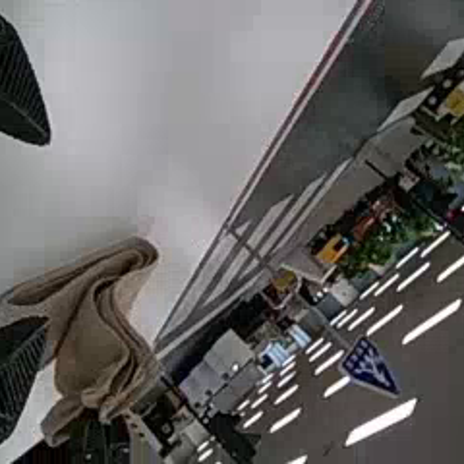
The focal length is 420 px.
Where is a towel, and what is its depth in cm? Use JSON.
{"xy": [109, 372], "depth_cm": 39.8}
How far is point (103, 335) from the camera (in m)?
0.408
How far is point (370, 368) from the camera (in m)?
3.349
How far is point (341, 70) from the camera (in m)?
3.146
